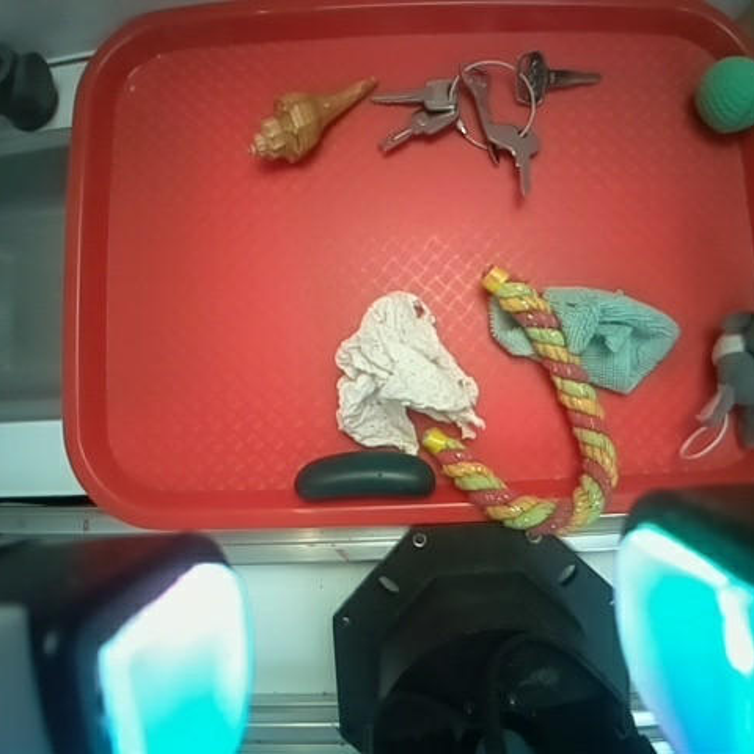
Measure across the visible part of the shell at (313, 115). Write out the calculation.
Actual span ≈ 2.6 cm
Endpoints: (290, 92), (326, 129)
Span in the image = √((326 - 290)² + (129 - 92)²) = 52 px
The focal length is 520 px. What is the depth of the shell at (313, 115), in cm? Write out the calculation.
Distance from the camera = focal length × actual span / span in the image = 520 × 2.6 / 52 = 26.0 cm
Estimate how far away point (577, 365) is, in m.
0.267
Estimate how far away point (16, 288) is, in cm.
28.6
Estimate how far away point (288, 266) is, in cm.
28.7
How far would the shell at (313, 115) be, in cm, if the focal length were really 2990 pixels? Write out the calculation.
Distance from the camera = focal length × actual span / span in the image = 2990 × 2.6 / 52 = 149.5 cm
